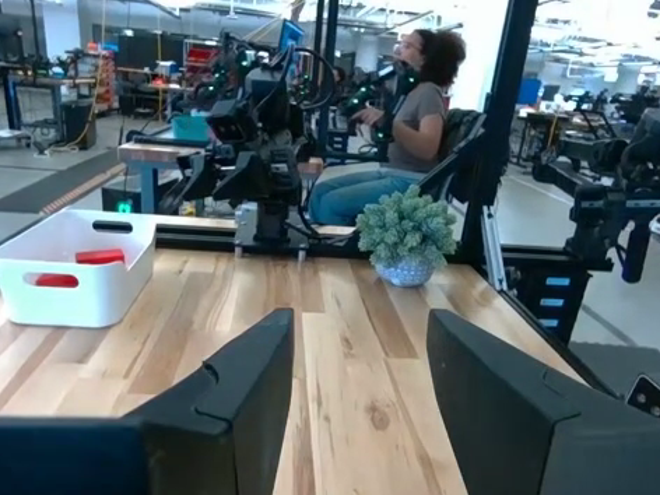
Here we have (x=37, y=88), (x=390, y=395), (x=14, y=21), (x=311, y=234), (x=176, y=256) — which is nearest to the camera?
(x=390, y=395)

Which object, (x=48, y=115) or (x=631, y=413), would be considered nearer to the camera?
(x=631, y=413)

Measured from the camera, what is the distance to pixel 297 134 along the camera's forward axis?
72.1cm

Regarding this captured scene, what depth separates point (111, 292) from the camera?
51.0cm

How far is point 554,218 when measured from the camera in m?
3.972

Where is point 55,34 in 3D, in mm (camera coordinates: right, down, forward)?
(-2610, -2025, 4263)

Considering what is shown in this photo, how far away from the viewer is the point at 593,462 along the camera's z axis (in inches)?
2.07

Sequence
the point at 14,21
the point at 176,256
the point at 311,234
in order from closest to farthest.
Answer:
the point at 176,256 → the point at 311,234 → the point at 14,21

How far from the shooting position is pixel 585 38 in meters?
4.377

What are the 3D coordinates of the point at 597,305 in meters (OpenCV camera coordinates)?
(1.732, 0.375, 2.917)

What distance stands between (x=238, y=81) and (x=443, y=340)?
0.612 m

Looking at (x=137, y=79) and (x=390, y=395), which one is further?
(x=137, y=79)

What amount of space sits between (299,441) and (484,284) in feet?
1.556

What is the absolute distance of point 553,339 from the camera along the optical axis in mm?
600

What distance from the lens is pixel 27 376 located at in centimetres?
42.9

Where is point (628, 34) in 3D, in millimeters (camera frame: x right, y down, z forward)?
(2819, -2016, 4275)

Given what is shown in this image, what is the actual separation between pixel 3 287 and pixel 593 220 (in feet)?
3.113

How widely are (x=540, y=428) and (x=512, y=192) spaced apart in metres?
4.960

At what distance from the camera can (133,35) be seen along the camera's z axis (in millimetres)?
4287

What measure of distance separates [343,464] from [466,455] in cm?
31.5

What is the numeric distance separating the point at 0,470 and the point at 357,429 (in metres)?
0.405

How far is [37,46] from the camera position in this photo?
4.262 metres

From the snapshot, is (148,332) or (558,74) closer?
(148,332)
